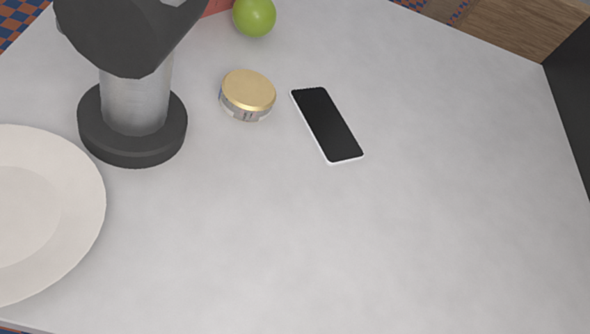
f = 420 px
**Point (116, 128) vs the can at pixel (247, 95): is the first one nearer the camera? Return JSON.**
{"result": true}

**please estimate depth for the phone at pixel (325, 126)
Use cm. No need to be exact. Return JSON.**
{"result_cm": 67}

**For my depth test, please say which of point (431, 0) and point (335, 325) is the farther object. Return JSON.**
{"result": "point (431, 0)"}

**Give me the direct distance from the can at pixel (247, 95) to the phone at pixel (325, 126). Use cm. No need to be exact. Return JSON.**
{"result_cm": 14}

